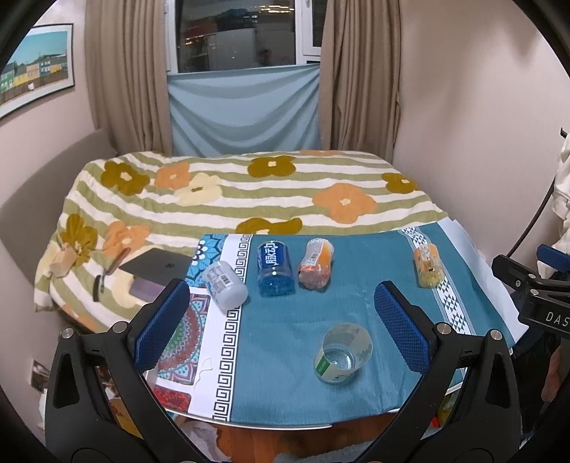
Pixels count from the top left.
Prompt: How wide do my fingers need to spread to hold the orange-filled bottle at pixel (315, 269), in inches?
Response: 2.1 inches

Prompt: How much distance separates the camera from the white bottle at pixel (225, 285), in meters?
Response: 0.338 meters

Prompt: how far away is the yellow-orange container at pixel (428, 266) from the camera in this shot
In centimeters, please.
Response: 35.6 centimeters

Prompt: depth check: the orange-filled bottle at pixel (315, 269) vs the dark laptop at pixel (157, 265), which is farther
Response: The dark laptop

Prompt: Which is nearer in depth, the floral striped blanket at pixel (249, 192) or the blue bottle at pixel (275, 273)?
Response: The blue bottle

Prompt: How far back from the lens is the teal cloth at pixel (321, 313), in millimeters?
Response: 354 millimeters

